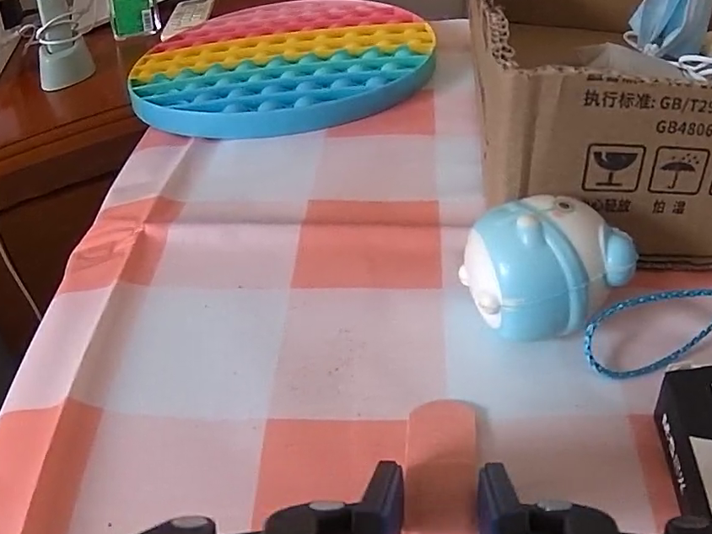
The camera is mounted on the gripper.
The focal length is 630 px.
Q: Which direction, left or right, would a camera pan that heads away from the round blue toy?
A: left
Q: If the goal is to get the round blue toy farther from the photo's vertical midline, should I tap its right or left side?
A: left
